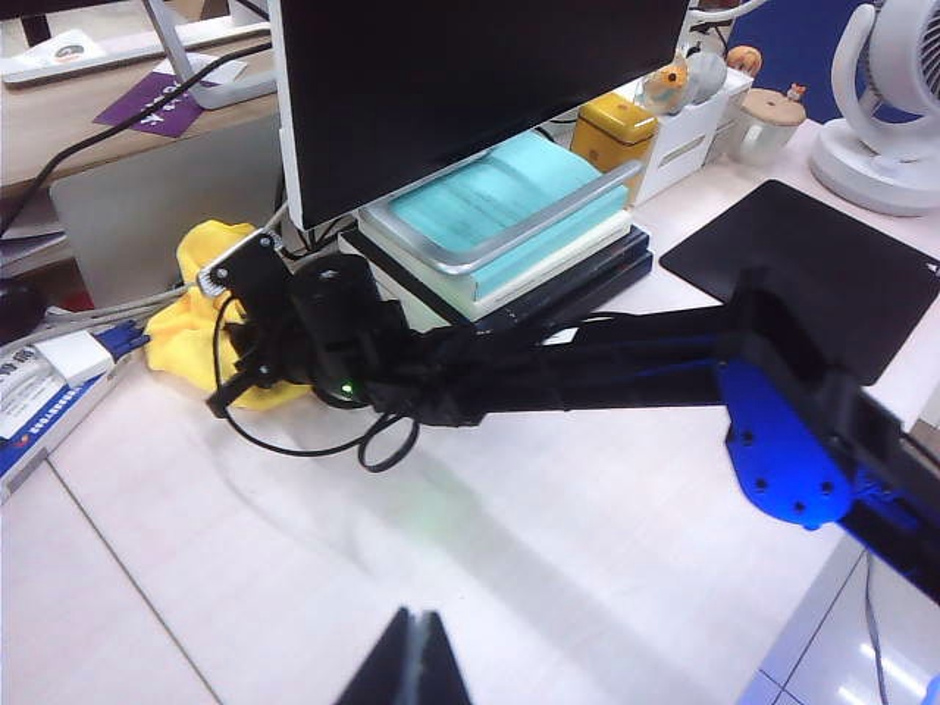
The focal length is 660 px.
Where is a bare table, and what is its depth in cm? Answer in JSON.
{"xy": [588, 516], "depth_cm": 56.0}
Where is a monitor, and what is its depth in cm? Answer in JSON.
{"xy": [472, 72], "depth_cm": 53.0}
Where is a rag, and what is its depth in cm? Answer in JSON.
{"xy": [191, 331], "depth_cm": 60.2}
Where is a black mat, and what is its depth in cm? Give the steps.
Pixel: (801, 272)
Opposite edges: (718, 216), (912, 330)
Size in pixels = √((912 - 718)² + (330 - 216)²) = 225 px
Physical size ≈ 27.1 cm
Distance from the camera = focal length · physical size / size in pixels = 660 · 27.1 / 225 = 79.5 cm
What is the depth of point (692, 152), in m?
0.937
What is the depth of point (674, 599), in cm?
51.8
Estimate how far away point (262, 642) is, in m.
0.461
